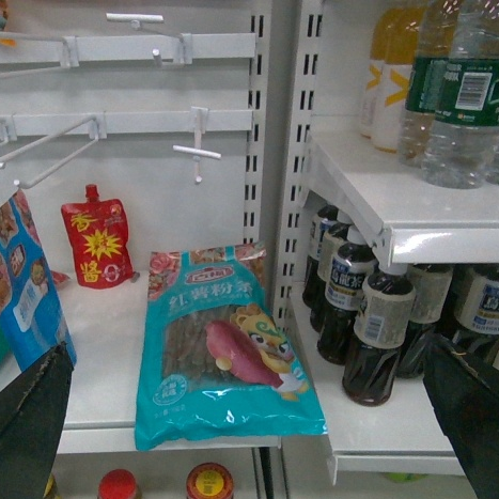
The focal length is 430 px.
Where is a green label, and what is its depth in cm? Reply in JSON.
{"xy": [478, 88], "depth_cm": 38.6}
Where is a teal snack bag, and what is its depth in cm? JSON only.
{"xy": [221, 373], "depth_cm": 48.7}
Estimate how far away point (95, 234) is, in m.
0.683
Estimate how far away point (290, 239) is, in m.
0.763
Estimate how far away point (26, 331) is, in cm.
45.6
